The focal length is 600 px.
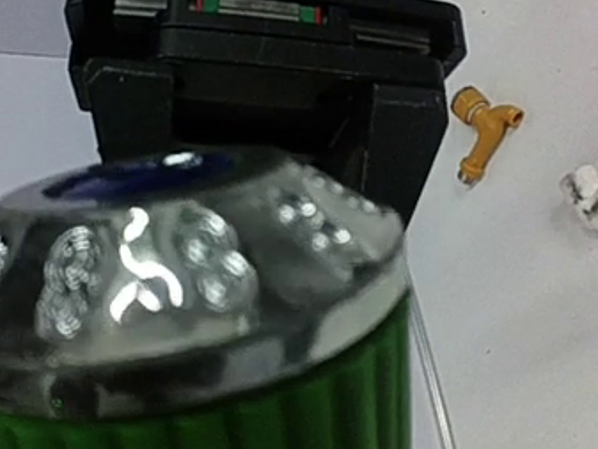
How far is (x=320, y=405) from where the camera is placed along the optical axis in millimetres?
55

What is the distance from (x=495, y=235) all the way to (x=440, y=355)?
175 millimetres

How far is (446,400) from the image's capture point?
710 millimetres

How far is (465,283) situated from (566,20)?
1.029 feet

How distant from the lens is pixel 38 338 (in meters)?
0.051

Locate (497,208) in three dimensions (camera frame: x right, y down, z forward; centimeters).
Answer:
(21.6, -1.5, 63.5)

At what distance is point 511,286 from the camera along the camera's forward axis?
24.21 inches

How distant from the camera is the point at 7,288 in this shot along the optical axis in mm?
55

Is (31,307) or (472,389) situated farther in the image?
(472,389)

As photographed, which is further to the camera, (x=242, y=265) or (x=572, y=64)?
(x=572, y=64)

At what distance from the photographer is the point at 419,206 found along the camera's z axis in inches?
30.09

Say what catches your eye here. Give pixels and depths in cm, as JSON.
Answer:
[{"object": "fitting", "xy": [597, 196], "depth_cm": 47.8}]

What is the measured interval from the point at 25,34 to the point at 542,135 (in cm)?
66.4

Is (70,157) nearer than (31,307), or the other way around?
(31,307)

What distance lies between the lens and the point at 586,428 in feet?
1.685

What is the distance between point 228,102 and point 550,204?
50.9 centimetres

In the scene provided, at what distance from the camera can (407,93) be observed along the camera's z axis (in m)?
0.129

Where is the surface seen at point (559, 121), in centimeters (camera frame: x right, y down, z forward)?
(25.8, -9.6, 55.2)
